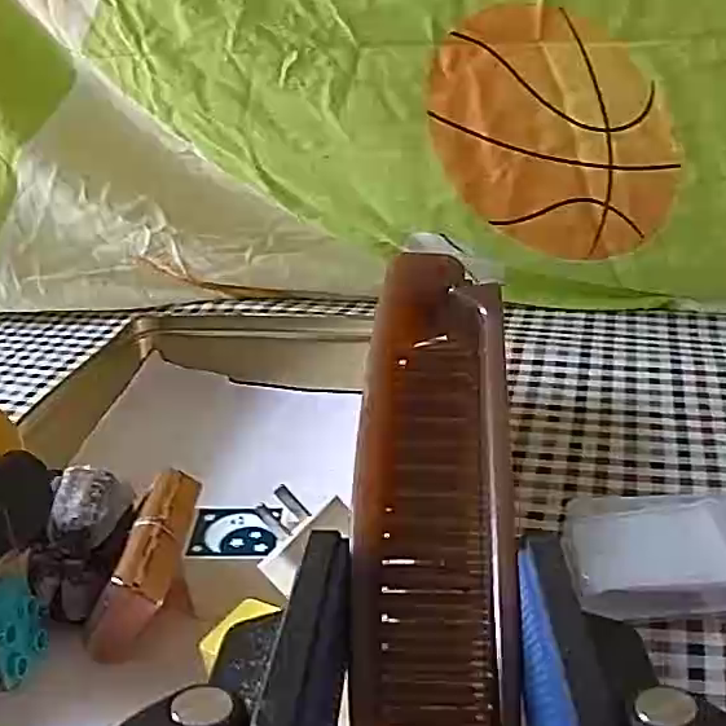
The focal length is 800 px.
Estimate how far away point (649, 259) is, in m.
0.491
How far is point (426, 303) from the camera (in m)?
0.143
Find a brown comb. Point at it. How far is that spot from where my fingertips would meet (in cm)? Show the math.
Where the fingertips would meet: at (431, 567), depth ≈ 12.9 cm
Brown comb: at (432, 523), depth ≈ 11.7 cm
Forward = object depth − fingertip depth = 11.7 − 12.9 = -1.2 cm
Right of the fingertips ≈ 0.0 cm
Down from the fingertips ≈ -1.0 cm
Distance = √(forward² + right² + down²) = √((-1.2)² + 0.0² + (-1.0)²) = 1.6 cm
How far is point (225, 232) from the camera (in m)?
0.542
